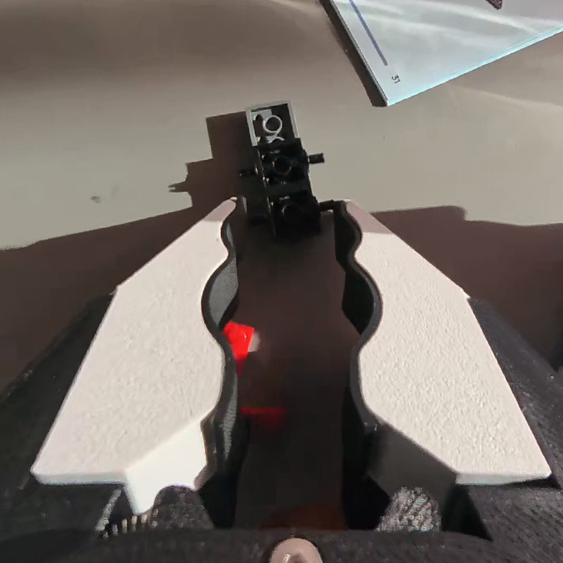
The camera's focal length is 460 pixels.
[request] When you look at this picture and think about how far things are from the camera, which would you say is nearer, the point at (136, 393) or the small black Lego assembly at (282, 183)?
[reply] point at (136, 393)
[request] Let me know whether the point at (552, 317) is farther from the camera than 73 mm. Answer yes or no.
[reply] yes
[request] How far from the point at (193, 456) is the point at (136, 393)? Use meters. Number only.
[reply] 0.014
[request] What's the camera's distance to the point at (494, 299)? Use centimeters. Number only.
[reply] 15.0
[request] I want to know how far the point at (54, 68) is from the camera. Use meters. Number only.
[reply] 0.160
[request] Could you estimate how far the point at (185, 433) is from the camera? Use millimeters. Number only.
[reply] 70
